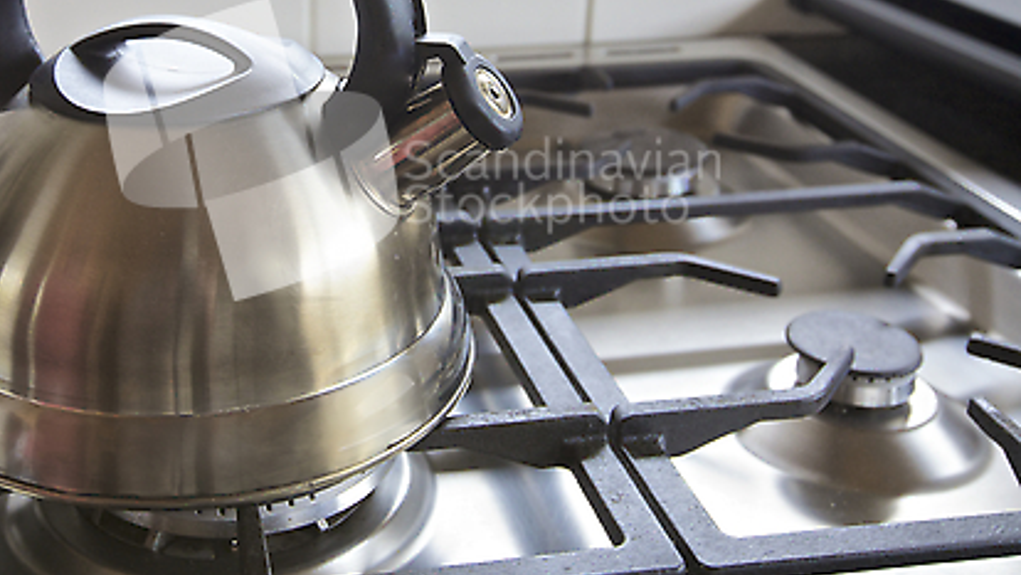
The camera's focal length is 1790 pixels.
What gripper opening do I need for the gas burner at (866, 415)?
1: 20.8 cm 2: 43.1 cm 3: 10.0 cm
3
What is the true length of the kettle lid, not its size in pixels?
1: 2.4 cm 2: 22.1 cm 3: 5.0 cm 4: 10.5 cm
4
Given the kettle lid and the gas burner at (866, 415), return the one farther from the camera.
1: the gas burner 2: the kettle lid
1
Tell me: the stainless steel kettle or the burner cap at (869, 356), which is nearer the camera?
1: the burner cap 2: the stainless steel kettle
2
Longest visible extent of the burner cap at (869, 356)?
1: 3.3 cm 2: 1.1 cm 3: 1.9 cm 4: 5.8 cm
4
